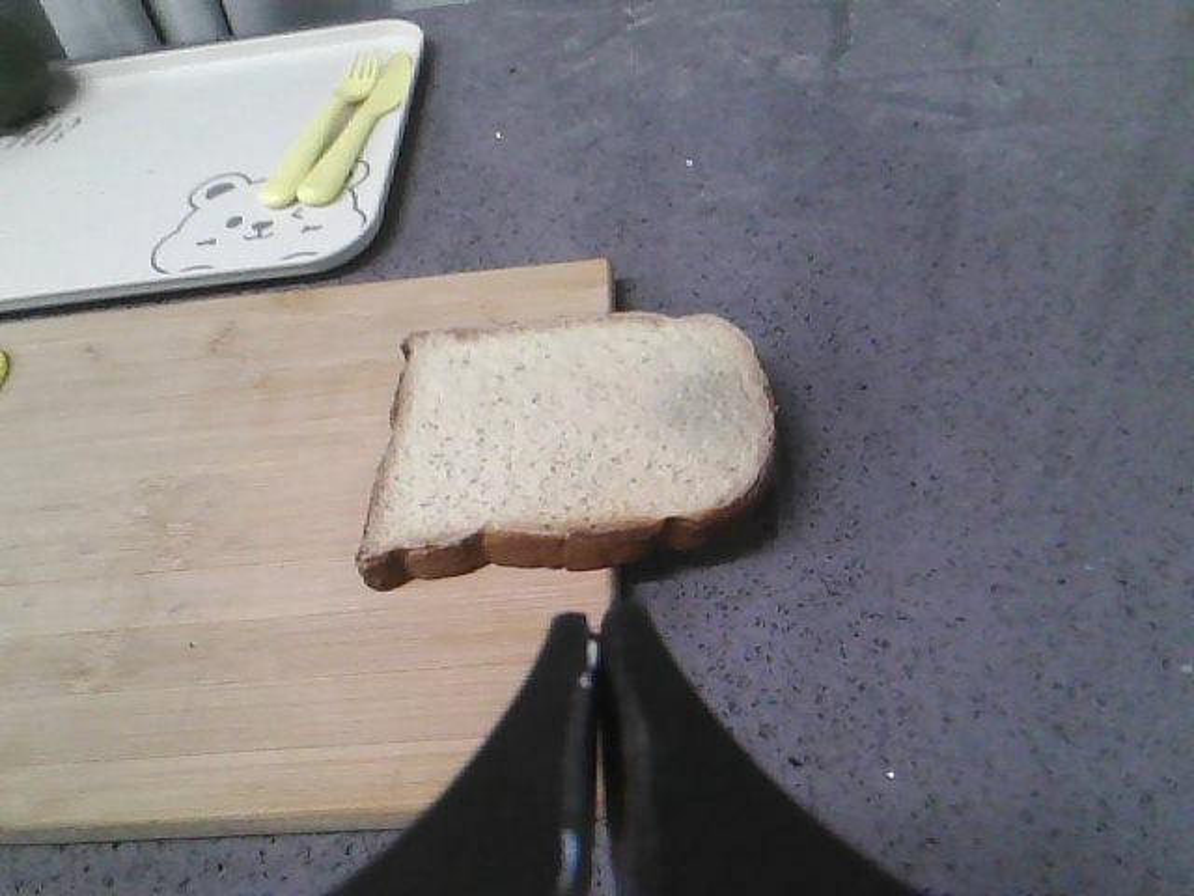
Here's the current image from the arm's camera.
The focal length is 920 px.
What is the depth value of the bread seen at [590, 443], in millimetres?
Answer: 315 millimetres
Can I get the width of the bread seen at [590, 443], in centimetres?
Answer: 13.6 centimetres
